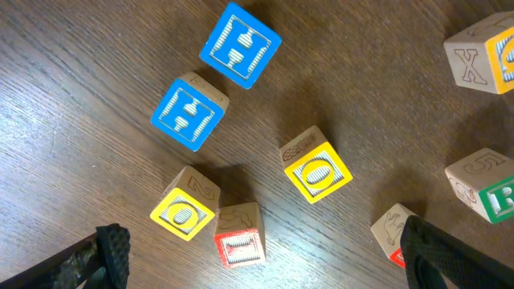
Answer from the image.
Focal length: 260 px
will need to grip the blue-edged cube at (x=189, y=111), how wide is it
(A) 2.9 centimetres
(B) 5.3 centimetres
(A)

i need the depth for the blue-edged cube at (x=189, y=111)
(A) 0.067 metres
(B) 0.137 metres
(B)

